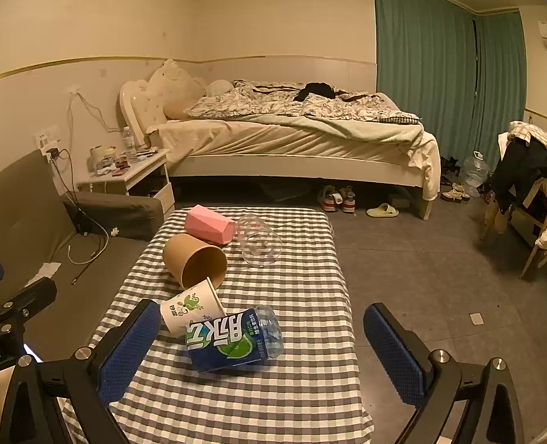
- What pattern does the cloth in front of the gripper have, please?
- It has a black-and-white checked pattern.
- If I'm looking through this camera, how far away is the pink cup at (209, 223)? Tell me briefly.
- The depth is 18.6 in.
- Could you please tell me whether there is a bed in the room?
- Yes, there is a bed against the far wall.
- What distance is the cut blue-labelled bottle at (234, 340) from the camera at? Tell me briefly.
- Looks like 9.8 in.
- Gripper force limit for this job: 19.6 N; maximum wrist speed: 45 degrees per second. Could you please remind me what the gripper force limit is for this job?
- It is 19.6 N.
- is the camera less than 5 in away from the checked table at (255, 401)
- no
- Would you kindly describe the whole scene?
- A gripper reaches towards a cloth-covered surface holding several containers lying on their sides, including a pink one, a brown one, a white printed cup and a clear one with a blue label. Behind it is a bedroom with an unmade bed, a small bedside table, green curtains and shoes on the floor. A dark sofa is on the left, and clothes are draped over furniture on the right.
